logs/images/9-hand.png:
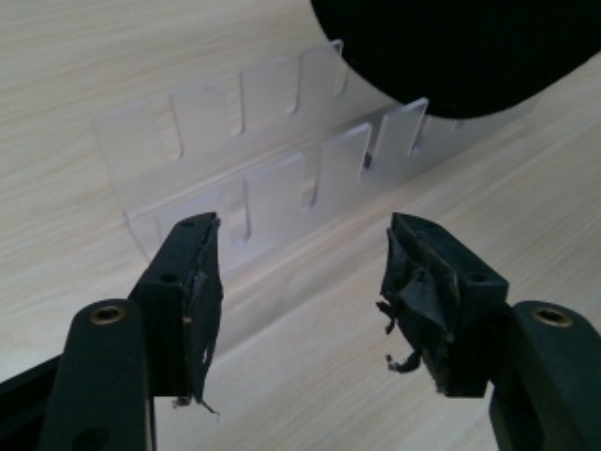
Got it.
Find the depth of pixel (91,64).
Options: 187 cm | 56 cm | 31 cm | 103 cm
31 cm
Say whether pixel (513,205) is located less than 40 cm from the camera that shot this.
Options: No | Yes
Yes
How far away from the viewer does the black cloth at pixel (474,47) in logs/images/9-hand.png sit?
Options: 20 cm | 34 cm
20 cm
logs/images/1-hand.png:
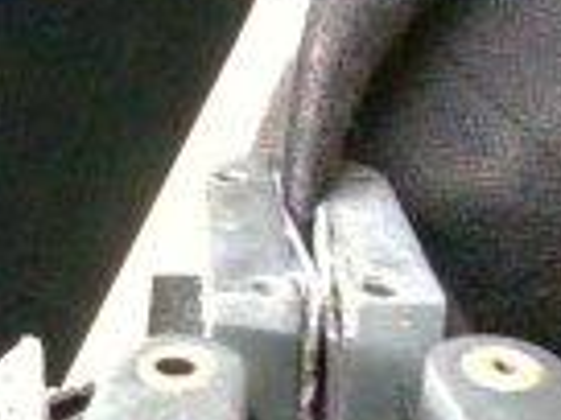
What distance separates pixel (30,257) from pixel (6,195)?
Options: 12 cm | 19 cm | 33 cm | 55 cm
12 cm
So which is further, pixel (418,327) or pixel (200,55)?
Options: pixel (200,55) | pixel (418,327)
pixel (200,55)
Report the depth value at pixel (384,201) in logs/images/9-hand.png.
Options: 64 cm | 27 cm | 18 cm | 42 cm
27 cm
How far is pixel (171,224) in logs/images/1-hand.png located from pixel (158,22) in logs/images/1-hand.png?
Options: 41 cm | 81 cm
81 cm
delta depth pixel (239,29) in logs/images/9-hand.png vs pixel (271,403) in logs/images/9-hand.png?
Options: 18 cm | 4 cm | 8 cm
18 cm
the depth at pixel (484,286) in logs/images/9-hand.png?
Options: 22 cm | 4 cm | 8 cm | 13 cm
8 cm
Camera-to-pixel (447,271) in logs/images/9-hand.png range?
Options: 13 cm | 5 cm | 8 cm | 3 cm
8 cm
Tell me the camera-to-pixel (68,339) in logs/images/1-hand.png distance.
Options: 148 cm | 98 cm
148 cm
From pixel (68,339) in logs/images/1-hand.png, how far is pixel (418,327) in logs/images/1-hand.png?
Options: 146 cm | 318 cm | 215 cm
146 cm
